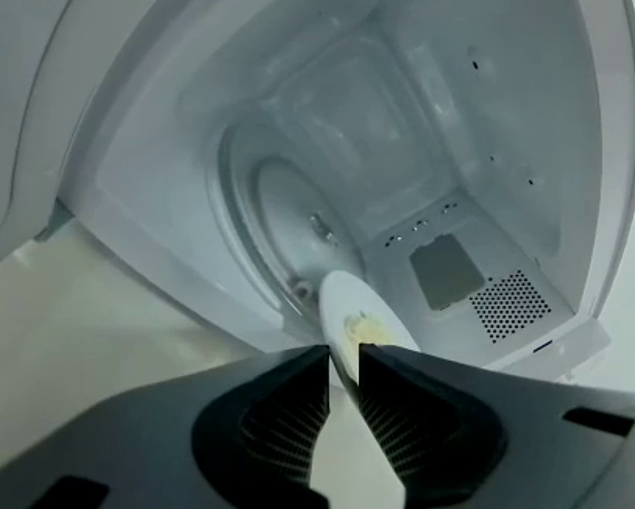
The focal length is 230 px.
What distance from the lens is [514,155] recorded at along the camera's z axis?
0.16 metres

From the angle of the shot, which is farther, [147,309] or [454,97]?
[454,97]

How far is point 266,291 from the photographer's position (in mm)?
128

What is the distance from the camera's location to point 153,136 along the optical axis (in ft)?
0.30

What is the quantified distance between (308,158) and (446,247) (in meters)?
0.22

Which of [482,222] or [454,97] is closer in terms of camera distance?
[454,97]

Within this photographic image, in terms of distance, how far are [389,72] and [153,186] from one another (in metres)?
0.29

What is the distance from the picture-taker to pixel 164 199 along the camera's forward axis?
0.340 ft

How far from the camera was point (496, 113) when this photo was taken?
0.14 m

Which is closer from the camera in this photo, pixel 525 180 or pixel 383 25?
pixel 525 180

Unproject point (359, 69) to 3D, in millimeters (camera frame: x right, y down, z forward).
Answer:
(47, -227, 236)

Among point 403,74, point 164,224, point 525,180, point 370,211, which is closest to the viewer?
point 164,224

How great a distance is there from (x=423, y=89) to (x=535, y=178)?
167 mm

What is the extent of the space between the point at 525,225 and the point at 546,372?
15.1 centimetres

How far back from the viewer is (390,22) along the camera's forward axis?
164 millimetres

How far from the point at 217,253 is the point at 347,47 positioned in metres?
0.28

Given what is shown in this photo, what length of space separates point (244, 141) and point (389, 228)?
27.3 cm

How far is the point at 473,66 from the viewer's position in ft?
0.43

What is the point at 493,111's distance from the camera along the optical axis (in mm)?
147

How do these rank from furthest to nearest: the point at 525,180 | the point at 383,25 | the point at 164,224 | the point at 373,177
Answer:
the point at 373,177, the point at 383,25, the point at 525,180, the point at 164,224

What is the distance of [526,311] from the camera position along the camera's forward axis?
174 mm

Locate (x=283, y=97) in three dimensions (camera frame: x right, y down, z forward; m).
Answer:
(-0.048, -0.197, 0.262)

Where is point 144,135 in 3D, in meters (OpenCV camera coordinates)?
(-0.078, -0.051, 0.086)
